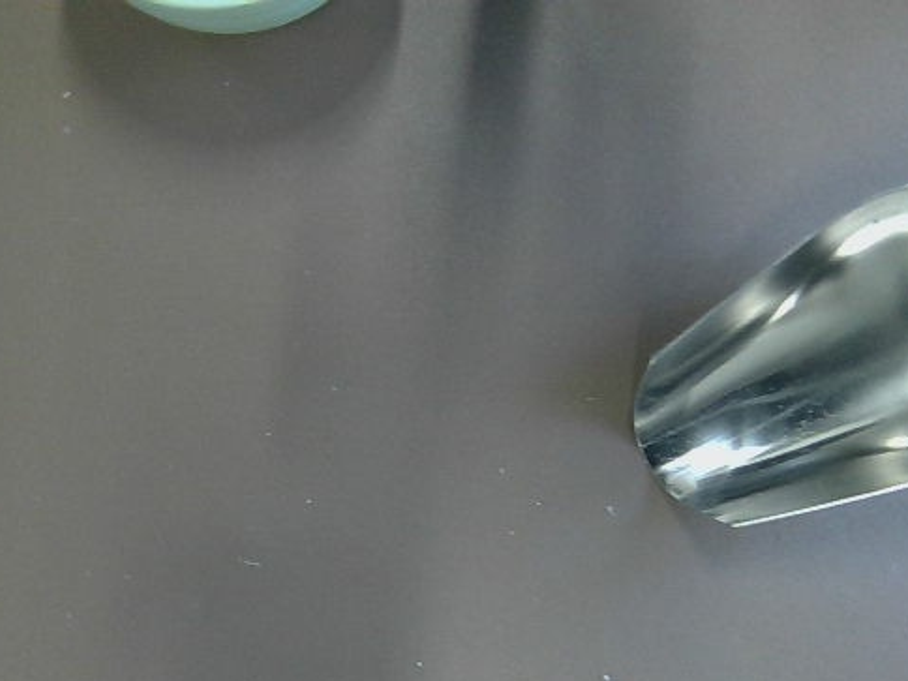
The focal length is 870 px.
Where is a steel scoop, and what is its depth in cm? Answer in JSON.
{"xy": [860, 374], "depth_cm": 30.5}
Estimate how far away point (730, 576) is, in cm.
32.7
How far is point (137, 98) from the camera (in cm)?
34.5
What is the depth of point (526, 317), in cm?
33.5
